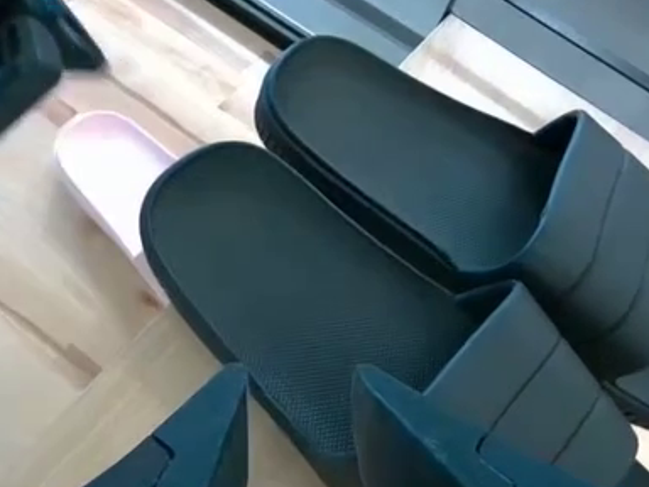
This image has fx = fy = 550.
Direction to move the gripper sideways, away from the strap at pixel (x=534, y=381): left.
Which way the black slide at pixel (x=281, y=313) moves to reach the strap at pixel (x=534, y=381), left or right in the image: right.
